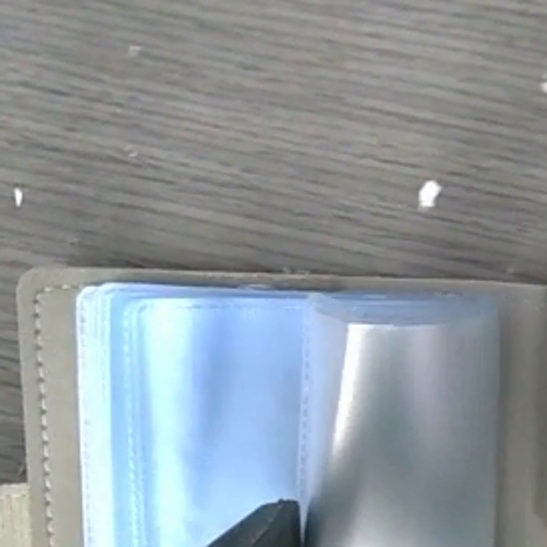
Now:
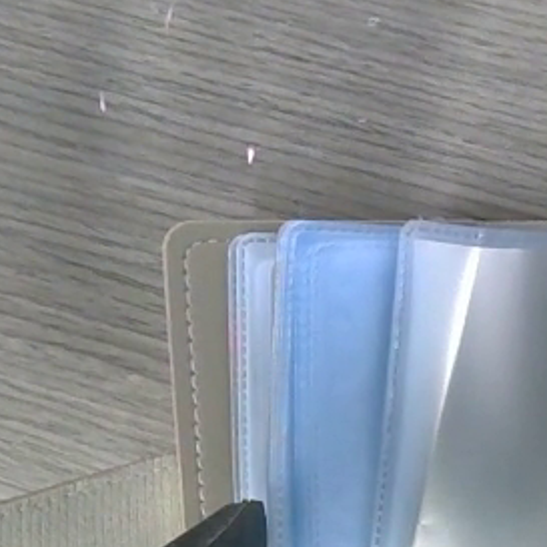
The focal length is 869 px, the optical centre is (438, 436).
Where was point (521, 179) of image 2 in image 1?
[304, 207]
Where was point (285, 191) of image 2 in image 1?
[59, 233]
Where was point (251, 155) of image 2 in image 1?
[19, 197]
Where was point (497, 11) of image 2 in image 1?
[262, 34]
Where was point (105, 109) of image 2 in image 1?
out of view
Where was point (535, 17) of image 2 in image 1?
[302, 39]
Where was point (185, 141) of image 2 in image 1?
out of view
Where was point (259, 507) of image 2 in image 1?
moved
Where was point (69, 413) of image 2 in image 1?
out of view
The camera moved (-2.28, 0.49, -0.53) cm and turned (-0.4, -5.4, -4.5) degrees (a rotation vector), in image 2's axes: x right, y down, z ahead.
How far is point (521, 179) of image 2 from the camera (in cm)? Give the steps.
Match in image 1: (304, 207)
Lens distortion: small
Corrected for the turn = (304, 207) rotated by (0.4, 5.4, 4.5) degrees = (405, 196)
Shift in x = 405 − 521 = -116 px
Pixels from centre = 405 − 438 = -33 px
Depth = (focal length × move right − pixels from centre × move ahead) ÷ shift = (869 × (-2.28) − (-33) × (-0.53)) ÷ (-116) = (-1981.32 − 17.49) ÷ (-116) = -1998.81 ÷ (-116) = 17.2 cm
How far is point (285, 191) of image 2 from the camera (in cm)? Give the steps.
Match in image 1: (59, 233)
Lens distortion: small
Corrected for the turn = (59, 233) rotated by (0.4, 5.4, 4.5) degrees = (169, 209)
Shift in x = 169 − 285 = -116 px
Pixels from centre = 169 − 438 = -269 px
Depth = (focal length × move right − pixels from centre × move ahead) ÷ shift = (869 × (-2.28) − (-269) × (-0.53)) ÷ (-116) = (-1981.32 − 142.57) ÷ (-116) = -2123.89 ÷ (-116) = 18.3 cm
